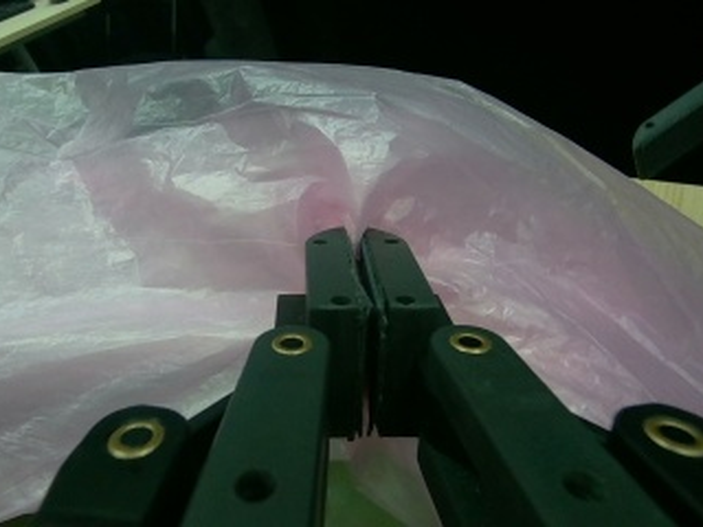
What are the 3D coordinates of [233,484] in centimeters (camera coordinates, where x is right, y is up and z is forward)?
(-1.3, -2.4, 5.1)

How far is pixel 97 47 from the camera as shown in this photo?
186.2 cm

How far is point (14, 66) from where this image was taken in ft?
5.099

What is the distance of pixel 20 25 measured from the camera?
4.192 feet

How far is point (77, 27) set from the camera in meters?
1.790

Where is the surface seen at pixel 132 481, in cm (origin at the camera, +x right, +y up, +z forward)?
(-2.5, -2.5, 5.2)

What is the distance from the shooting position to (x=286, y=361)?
7.0 cm

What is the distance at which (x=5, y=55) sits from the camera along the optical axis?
1528mm

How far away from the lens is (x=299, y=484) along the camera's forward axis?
2.02 inches

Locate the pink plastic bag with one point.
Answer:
[124,220]

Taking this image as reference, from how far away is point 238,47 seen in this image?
136.8 centimetres
